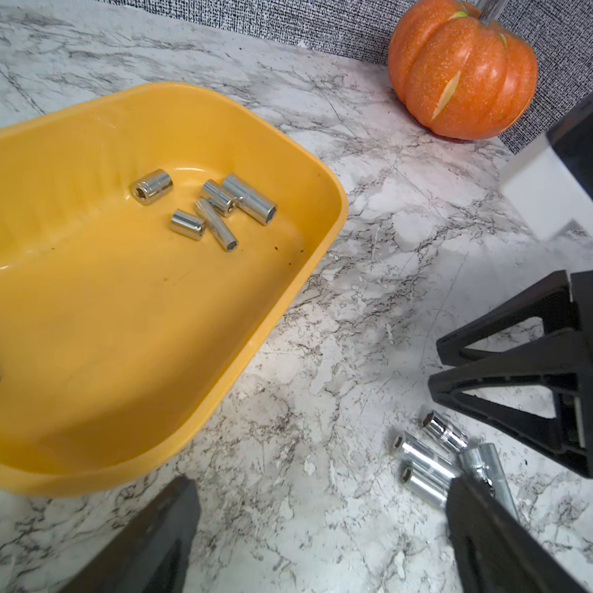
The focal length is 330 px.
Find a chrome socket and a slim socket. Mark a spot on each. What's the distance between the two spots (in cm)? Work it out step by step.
Chrome socket: at (255, 204), depth ≈ 26.0 cm
Slim socket: at (219, 229), depth ≈ 24.0 cm
Offset in the image plane ≈ 3.2 cm
Depth offset = 26.0 − 24.0 = 2.0 cm
Total distance = √(offset in the image plane² + depth offset²) = √(3.2² + 2.0²) = 3.8 cm
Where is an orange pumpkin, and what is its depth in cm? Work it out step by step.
Location: (463, 70)
Edges: (396, 29), (520, 115)
Size in pixels = √((520 − 396)² + (115 − 29)²) = 151 px
Physical size ≈ 20.1 cm
Depth = focal length × physical size ÷ size in pixels = 330 × 20.1 ÷ 151 = 43.9 cm
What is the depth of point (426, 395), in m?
0.25
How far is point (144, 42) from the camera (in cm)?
34.1
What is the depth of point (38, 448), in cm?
14.8
